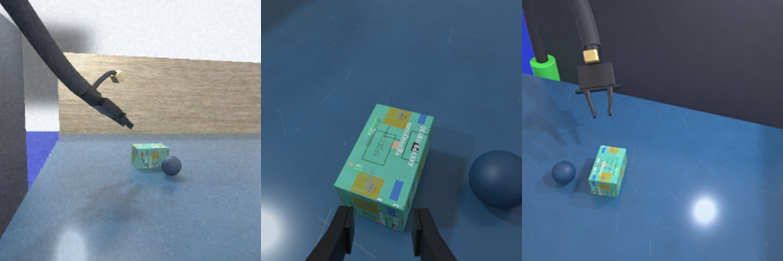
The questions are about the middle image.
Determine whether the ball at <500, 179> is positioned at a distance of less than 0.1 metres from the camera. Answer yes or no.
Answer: No.
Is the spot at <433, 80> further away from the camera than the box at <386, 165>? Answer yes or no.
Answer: Yes.
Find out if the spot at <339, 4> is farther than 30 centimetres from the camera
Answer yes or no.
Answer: Yes.
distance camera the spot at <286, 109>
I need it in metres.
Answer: Maybe 0.353 metres.
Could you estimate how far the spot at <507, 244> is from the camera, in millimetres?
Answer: Roughly 238 millimetres.
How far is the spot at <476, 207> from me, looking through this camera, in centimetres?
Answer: It's roughly 25.9 centimetres from the lens.
